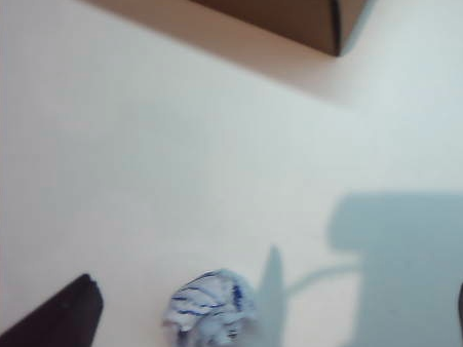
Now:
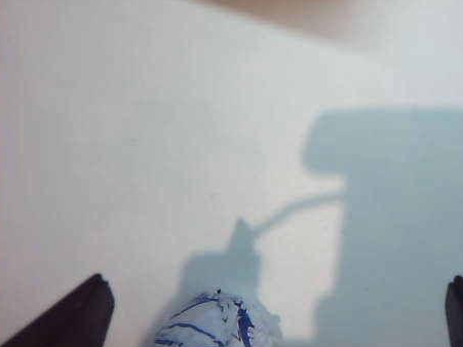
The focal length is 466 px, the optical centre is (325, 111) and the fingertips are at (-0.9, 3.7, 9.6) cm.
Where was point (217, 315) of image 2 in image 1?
[218, 284]
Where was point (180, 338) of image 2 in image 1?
[191, 296]
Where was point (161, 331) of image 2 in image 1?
[177, 292]
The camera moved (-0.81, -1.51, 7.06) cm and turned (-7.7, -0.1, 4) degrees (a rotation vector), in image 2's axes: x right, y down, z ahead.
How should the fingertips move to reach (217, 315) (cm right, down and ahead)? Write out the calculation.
In image 1: (218, 284)
Lens distortion: small
Corrected for the turn = (218, 284) rotated by (7.7, 0.1, -4) degrees = (233, 222)
Disparity in y = 222 − 315 = -93 px
Pixels from centre = 222 − 111 = 111 px
Depth = (focal length × move down − pixels from centre × move ahead) / disparity = (466 × (-1.51) − 111 × 7.06) / (-93) = (-703.66 − 783.66) / (-93) = -1487.32 / (-93) = 16.0 cm
Right of the camera = (x − centre x) × depth / focal length = (217 − 325) × 16.0 / 466 = -3.7 cm
Down from the camera = (y − centre y) × depth / focal length = (315 − 111) × 16.0 / 466 = 7.0 cm
Offset = (right, down, depth) − fingertips = (-3.7, 7.0, 16.0) − (-0.9, 3.7, 9.6) = (-2.8, 3.3, 6.4) cm
If I closed now, would that point be between the fingertips? no
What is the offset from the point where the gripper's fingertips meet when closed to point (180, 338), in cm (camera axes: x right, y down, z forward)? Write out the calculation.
In image 1: (191, 296)
Lens distortion: small
Corrected for the turn = (191, 296) rotated by (7.7, 0.1, -4) degrees = (208, 235)
Disparity in y = 235 − 338 = -103 px
Pixels from centre = 235 − 111 = 124 px
Depth = (focal length × move down − pixels from centre × move ahead) / disparity = (466 × (-1.51) − 124 × 7.06) / (-103) = (-703.66 − 875.44) / (-103) = -1579.1 / (-103) = 15.3 cm
Right of the camera = (x − centre x) × depth / focal length = (180 − 325) × 15.3 / 466 = -4.8 cm
Down from the camera = (y − centre y) × depth / focal length = (338 − 111) × 15.3 / 466 = 7.5 cm
Offset = (right, down, depth) − fingertips = (-4.8, 7.5, 15.3) − (-0.9, 3.7, 9.6) = (-3.9, 3.8, 5.7) cm
If I closed now, would that point be between the fingertips? no
